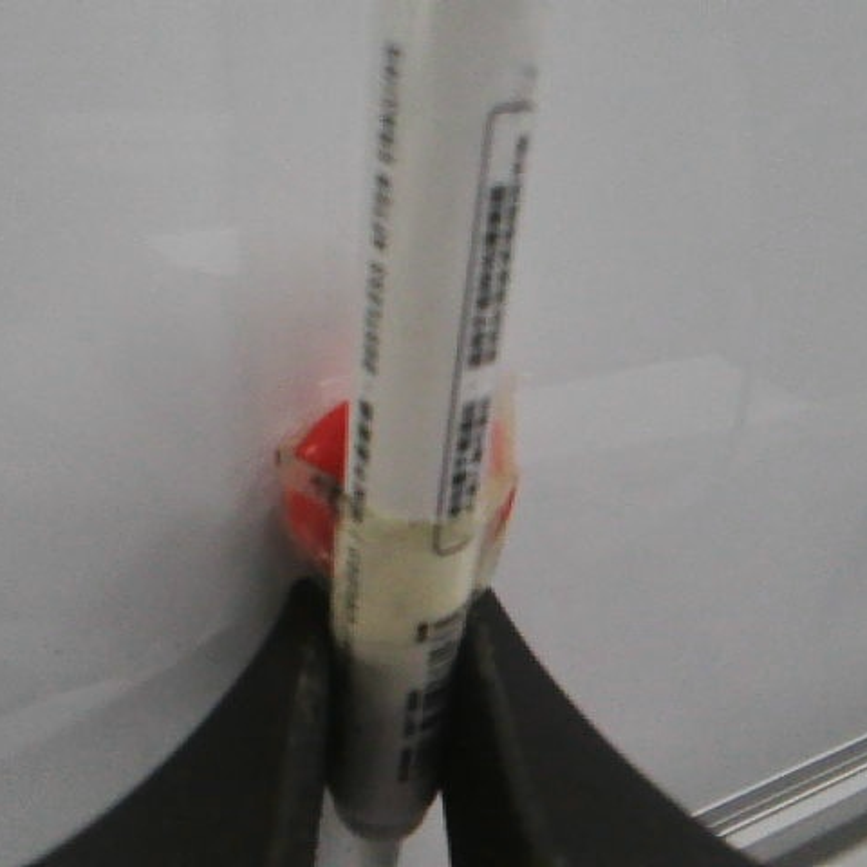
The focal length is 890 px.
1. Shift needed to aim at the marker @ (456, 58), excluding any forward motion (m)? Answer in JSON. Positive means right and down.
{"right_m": 0.006, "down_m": -0.072}
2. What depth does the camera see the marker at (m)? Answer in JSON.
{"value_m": 0.079}
